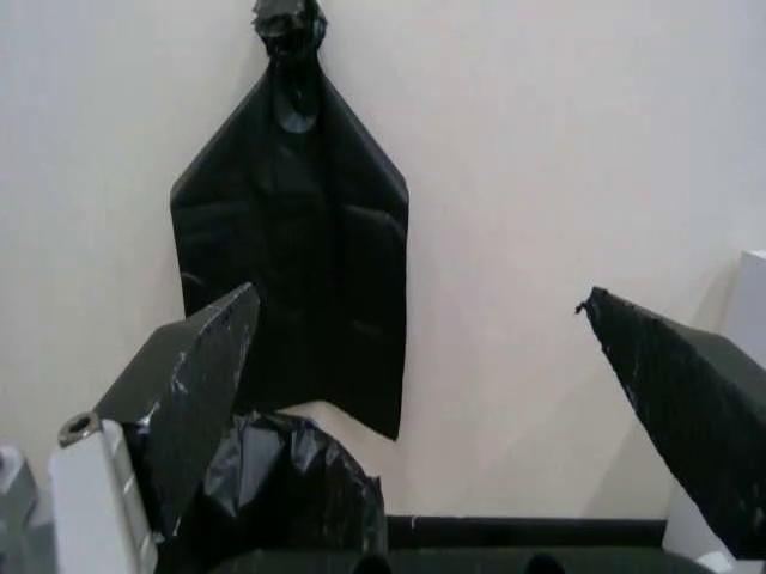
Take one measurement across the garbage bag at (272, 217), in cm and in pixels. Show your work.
Physical size ~ 27.2 cm
Endpoints: (172, 215), (407, 220)
Size in pixels = sqrt((407 - 172)**2 + (220 - 215)**2) = 235 px
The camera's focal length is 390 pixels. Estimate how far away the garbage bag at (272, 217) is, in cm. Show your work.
Distance = focal length * physical size / size in pixels = 390 * 27.2 / 235 = 45.1 cm
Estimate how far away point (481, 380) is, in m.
0.576
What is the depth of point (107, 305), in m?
0.549
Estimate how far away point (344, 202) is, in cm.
47.2
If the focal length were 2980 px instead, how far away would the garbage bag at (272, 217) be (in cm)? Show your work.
Distance = focal length * physical size / size in pixels = 2980 * 27.2 / 235 = 344.9 cm
